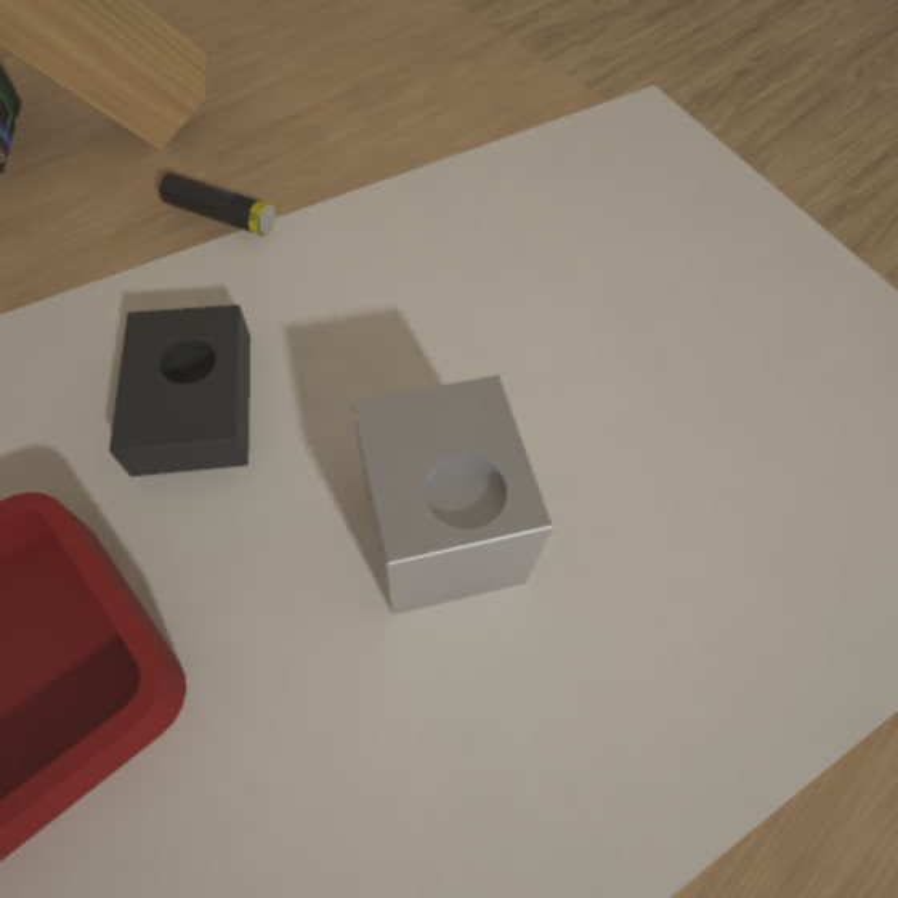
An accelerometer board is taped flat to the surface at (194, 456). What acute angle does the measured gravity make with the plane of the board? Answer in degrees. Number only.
0
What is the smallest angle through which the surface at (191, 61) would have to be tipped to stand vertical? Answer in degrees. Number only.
42
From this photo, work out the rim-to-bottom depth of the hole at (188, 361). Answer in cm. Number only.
1.4
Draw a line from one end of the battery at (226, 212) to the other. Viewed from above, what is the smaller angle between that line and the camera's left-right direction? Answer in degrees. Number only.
22
